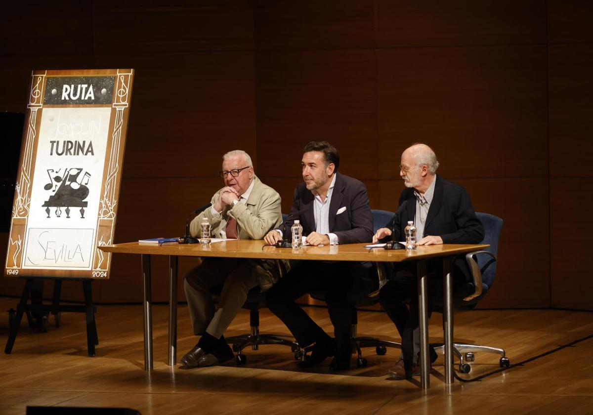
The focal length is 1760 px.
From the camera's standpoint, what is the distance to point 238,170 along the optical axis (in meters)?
10.8

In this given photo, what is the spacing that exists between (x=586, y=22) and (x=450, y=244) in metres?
4.13

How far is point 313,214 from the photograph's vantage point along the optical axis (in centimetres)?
1053

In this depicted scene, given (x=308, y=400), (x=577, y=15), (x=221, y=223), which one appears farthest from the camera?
(x=577, y=15)

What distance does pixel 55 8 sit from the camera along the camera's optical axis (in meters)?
14.8

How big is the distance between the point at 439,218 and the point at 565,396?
158 cm

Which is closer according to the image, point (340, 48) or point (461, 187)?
point (461, 187)

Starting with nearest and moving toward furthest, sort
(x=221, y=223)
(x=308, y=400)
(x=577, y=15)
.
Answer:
1. (x=308, y=400)
2. (x=221, y=223)
3. (x=577, y=15)

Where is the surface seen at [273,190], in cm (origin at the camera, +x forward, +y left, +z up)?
(1078, 14, 10)

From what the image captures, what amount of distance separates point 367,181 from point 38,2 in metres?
3.31

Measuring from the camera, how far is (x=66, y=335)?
12.5 meters

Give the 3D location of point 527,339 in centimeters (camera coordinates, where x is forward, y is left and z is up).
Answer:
(1158, -152, -87)

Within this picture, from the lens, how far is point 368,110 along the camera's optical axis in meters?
13.7

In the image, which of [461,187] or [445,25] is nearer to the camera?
[461,187]

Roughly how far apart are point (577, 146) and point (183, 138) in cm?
338

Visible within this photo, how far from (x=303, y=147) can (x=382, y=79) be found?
0.96 m

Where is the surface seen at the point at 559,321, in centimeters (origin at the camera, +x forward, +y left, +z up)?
(1283, -192, -83)

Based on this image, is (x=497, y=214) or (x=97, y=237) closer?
(x=97, y=237)

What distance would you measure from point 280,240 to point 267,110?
4.84 meters

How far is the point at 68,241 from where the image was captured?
11.2 m

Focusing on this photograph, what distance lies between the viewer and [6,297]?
16.2 meters

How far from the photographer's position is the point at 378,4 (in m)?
13.5

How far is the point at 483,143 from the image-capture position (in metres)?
13.5
